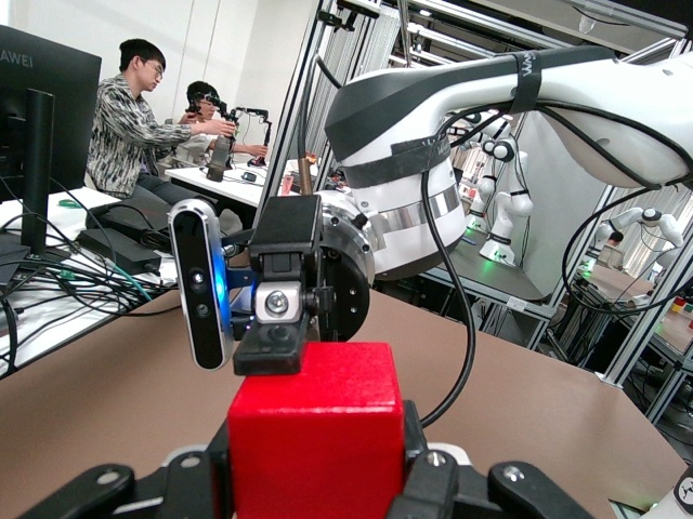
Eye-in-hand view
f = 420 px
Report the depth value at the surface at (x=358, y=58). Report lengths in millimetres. Estimated at 1988 millimetres.
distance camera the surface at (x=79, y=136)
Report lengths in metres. Depth: 1.019 metres.
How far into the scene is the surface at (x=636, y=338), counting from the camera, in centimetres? It's roughly 128.7 centimetres from the lens.
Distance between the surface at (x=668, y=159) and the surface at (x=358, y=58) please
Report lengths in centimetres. Estimated: 187.7 centimetres.
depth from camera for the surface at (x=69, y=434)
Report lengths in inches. That's 20.2 inches.
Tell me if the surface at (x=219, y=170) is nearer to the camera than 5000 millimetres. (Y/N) Y
